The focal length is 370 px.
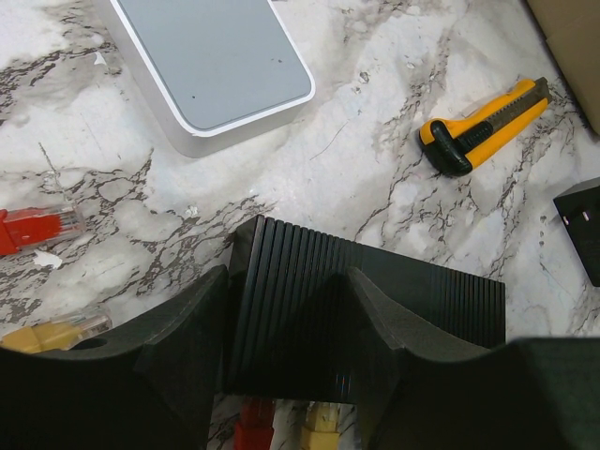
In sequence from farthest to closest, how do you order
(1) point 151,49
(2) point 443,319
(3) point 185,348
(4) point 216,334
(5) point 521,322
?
(5) point 521,322, (2) point 443,319, (1) point 151,49, (4) point 216,334, (3) point 185,348

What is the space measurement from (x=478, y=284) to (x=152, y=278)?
14.9 centimetres

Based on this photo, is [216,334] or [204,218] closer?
[216,334]

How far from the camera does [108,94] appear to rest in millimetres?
153

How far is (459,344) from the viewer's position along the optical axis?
2.92 inches

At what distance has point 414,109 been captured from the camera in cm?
23.0

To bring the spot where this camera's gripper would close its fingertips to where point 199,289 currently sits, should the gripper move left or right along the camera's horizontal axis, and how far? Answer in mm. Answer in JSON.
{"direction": "left", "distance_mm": 26}

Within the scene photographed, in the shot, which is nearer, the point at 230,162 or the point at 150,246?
the point at 150,246

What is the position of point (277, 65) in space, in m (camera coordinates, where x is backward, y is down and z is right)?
(-0.166, -0.074, -0.012)

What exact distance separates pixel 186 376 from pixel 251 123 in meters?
0.10

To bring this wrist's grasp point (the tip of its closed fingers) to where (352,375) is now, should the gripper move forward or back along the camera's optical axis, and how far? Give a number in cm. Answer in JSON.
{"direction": "back", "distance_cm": 2.8}

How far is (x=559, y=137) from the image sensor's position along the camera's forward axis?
0.970ft

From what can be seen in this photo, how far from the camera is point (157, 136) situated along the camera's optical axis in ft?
0.52

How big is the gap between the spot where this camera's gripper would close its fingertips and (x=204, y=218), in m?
0.04

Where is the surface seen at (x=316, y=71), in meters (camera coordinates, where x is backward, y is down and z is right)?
(-0.203, -0.087, 0.007)

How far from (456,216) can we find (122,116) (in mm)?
190

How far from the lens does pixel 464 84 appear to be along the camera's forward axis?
257 mm

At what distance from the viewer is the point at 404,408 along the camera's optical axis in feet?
0.20

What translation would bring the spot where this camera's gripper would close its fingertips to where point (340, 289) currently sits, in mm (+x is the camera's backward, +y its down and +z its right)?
(-1, 5, 22)

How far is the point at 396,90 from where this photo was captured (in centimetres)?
22.7

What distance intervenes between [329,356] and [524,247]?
0.588 ft

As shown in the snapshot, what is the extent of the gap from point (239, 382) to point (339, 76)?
16.8 cm

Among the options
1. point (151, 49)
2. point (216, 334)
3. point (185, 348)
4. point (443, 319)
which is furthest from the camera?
point (443, 319)

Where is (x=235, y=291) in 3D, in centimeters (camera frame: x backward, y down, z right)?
(-14.1, 2.3, -2.6)

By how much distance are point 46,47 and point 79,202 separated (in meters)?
0.07

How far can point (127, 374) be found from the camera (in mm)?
62

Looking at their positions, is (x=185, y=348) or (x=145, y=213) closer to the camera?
(x=185, y=348)
